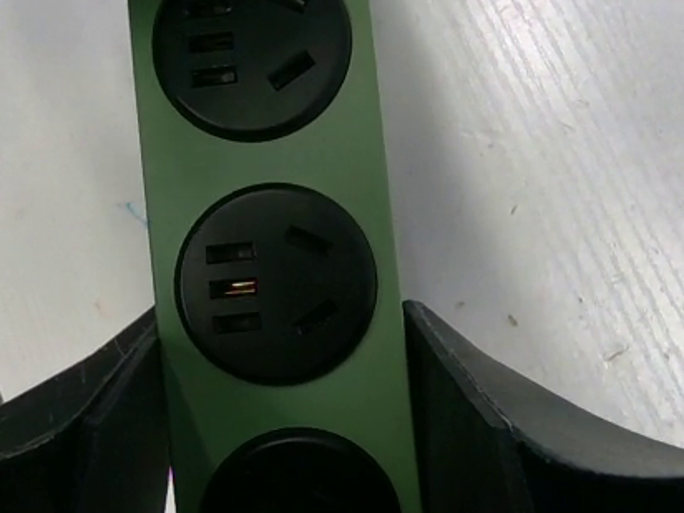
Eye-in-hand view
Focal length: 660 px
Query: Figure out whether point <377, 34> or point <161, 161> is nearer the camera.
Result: point <161, 161>
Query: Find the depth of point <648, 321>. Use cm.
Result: 19
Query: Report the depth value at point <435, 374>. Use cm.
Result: 11
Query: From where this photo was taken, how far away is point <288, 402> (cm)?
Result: 12
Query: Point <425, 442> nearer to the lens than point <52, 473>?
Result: no
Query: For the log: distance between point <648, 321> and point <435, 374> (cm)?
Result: 10
